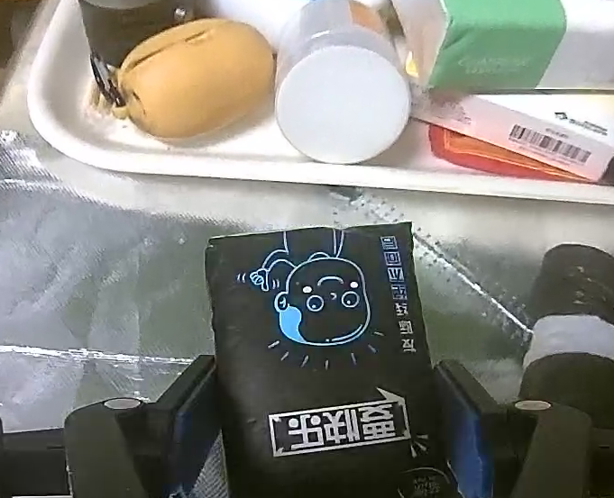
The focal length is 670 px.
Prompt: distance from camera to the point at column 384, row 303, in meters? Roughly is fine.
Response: 0.14

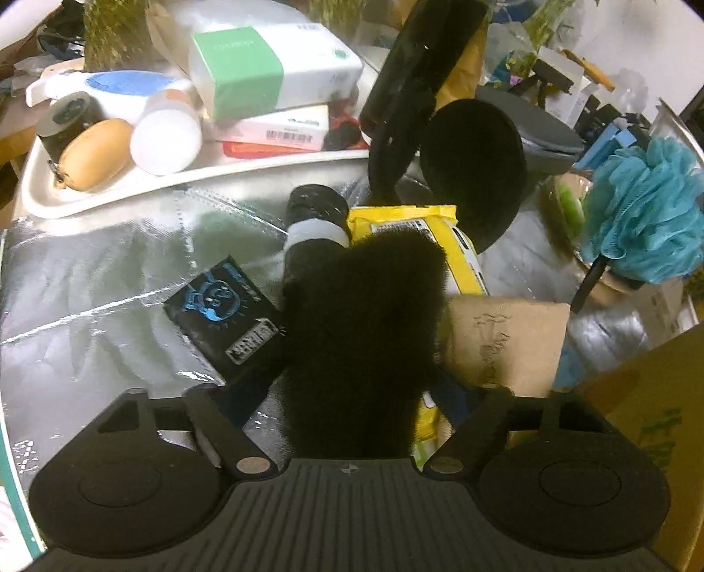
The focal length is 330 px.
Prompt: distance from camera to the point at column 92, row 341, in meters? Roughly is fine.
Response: 0.15

